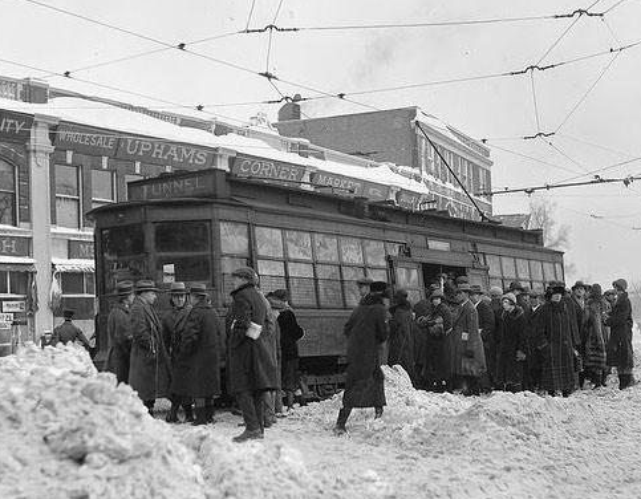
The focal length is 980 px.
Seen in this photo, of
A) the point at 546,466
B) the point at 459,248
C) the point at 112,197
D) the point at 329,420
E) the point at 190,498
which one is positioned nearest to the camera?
the point at 190,498

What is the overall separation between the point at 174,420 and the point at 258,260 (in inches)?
126

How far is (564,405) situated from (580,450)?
7.01ft

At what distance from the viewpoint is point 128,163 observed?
28.3 m

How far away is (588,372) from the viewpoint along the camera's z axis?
1629 cm

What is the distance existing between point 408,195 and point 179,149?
12240 mm

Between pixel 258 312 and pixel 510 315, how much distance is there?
6533mm

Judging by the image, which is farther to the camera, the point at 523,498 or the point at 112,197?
the point at 112,197

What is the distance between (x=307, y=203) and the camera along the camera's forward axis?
15.6m

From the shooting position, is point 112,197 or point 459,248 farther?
point 112,197

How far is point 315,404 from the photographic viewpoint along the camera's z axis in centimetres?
1301

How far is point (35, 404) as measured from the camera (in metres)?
6.95

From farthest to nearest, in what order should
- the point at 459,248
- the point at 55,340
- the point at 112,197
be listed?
the point at 112,197 → the point at 459,248 → the point at 55,340

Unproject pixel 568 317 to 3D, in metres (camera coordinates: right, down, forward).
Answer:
(3.67, 1.01, 14.40)

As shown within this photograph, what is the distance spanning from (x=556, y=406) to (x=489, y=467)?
3.33 meters

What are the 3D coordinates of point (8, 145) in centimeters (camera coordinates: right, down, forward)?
(-808, -270, 2538)

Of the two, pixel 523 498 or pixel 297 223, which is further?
pixel 297 223

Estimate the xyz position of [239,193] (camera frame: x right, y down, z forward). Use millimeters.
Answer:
(-1200, -836, 14490)

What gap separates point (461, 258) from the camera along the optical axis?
63.1 ft

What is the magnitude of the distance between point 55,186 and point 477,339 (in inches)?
625

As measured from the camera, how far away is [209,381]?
11124 mm

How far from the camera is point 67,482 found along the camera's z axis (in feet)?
20.3

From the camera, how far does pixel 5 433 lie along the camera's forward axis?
259 inches
